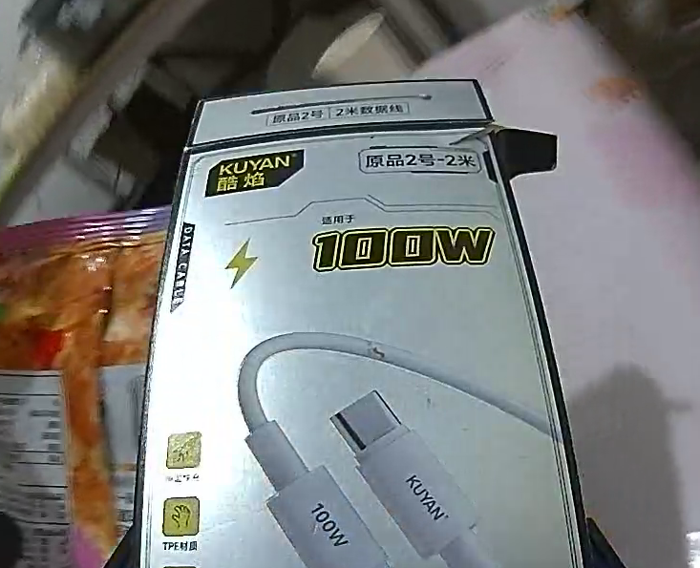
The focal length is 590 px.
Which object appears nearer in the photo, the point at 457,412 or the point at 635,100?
the point at 457,412

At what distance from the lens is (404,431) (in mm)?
114

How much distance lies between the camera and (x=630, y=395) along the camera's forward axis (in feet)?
0.744

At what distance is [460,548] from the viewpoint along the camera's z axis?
0.098 meters

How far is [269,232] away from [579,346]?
0.581ft

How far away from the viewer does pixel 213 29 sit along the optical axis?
69.68 inches

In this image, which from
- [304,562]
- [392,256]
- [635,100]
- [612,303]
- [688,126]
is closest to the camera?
[304,562]

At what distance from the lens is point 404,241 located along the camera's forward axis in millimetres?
142

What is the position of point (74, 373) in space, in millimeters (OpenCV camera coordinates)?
(-95, 28, 183)

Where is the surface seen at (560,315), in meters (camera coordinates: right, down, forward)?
(0.106, 0.014, 0.282)

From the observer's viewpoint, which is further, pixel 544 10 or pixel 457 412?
pixel 544 10

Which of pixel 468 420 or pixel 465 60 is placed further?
pixel 465 60

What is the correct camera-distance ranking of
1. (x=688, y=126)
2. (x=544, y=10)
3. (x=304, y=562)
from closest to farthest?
(x=304, y=562), (x=544, y=10), (x=688, y=126)

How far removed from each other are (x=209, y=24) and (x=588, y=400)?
6.105 ft

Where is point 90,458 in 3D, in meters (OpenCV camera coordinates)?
(-0.088, 0.056, 0.176)

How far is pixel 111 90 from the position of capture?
90.9 cm

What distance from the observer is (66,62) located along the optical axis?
0.994m

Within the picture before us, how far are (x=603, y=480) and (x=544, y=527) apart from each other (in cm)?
13.4

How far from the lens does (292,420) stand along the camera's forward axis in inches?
4.66

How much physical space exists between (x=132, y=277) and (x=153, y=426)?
0.297 feet

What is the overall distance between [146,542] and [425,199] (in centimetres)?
10.4

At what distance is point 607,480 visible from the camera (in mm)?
209

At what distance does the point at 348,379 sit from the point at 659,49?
1318 millimetres
